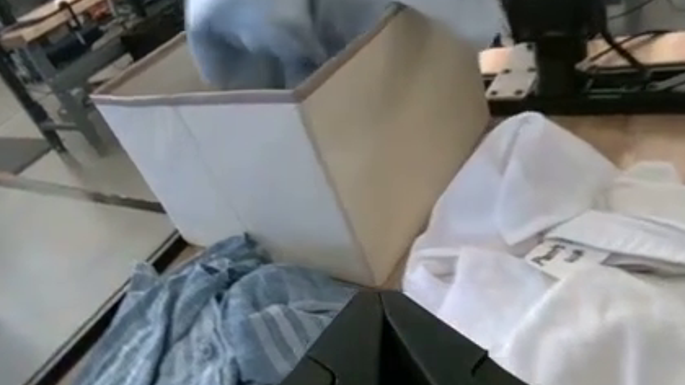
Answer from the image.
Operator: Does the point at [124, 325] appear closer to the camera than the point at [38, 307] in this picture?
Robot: Yes.
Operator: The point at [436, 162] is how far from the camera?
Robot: 1.8ft.
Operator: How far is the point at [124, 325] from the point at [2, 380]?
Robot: 6.0ft.
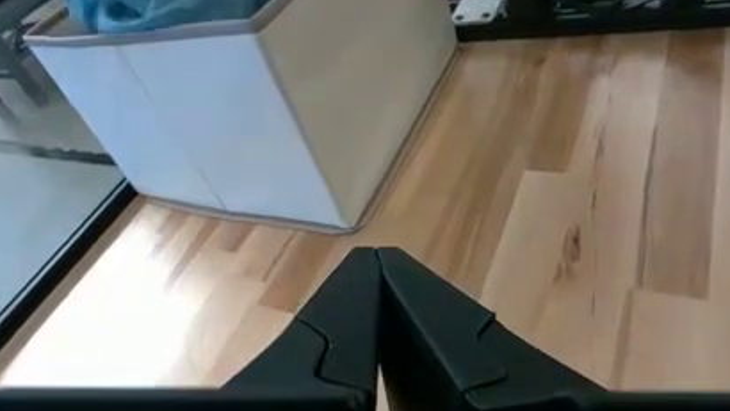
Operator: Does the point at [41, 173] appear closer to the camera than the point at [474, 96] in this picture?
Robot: No.
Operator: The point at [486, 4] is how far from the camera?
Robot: 2.2ft.
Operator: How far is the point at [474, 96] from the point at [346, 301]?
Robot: 1.8ft.
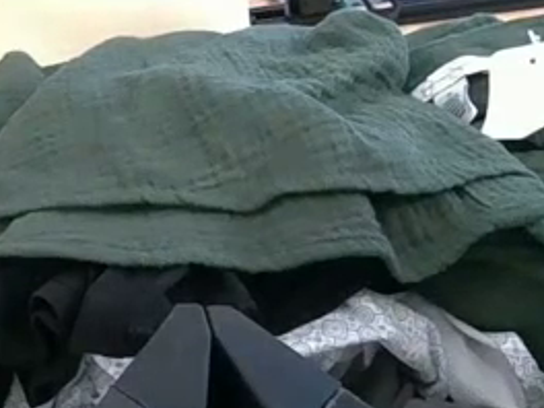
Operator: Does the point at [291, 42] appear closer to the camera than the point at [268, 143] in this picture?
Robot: No.
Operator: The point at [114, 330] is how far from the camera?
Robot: 0.7ft.
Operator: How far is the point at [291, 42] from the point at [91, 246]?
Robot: 0.5ft.
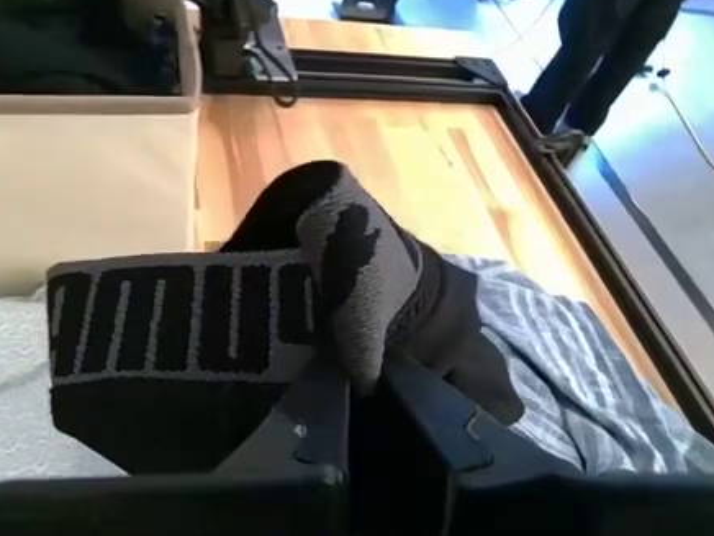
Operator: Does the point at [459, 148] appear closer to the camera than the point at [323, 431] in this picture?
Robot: No.
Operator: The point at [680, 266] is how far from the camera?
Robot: 6.4ft.
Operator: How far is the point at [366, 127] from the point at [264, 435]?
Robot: 2.0ft.
